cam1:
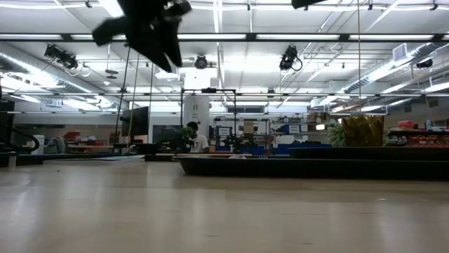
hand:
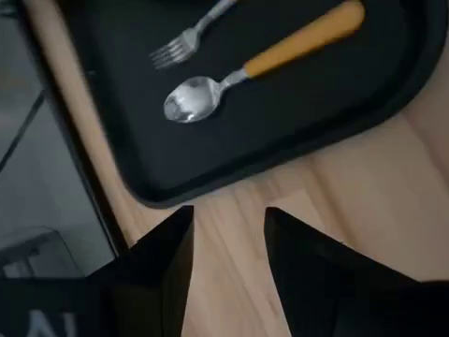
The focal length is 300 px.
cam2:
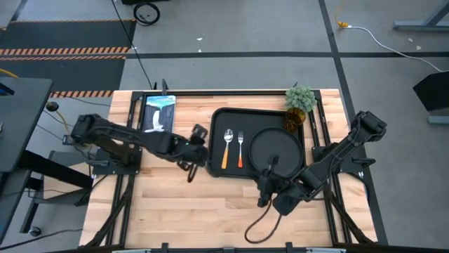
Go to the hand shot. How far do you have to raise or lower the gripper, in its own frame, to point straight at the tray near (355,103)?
In the gripper's frame, the tray near (355,103) sits relative to its pointing line, up or down, at 2.4 centimeters up.

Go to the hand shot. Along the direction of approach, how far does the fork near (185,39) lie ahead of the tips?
Looking down the gripper's axis, the fingertips are behind the fork near (185,39) by 27.5 centimeters.

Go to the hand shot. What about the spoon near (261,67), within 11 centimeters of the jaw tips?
no

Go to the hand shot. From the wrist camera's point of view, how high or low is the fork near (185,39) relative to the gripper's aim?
Seen from the wrist camera, the fork near (185,39) sits off the gripper axis vertically, at 7.9 centimeters up.

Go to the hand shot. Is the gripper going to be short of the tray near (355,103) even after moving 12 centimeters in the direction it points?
yes

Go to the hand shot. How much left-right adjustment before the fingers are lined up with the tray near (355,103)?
Laterally, the tray near (355,103) lies away from the gripper tips by 10.8 centimeters to the right.

